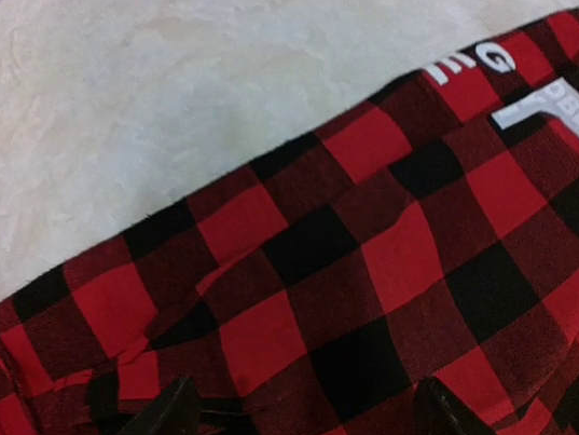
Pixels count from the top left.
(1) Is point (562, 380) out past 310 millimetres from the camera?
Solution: No
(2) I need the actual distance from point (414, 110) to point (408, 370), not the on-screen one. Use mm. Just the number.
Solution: 136
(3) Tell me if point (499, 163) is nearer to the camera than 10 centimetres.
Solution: No
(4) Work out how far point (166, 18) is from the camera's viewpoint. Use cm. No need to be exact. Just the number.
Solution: 24
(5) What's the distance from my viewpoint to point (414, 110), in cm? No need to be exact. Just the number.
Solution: 19
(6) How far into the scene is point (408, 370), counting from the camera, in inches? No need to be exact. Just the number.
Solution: 6
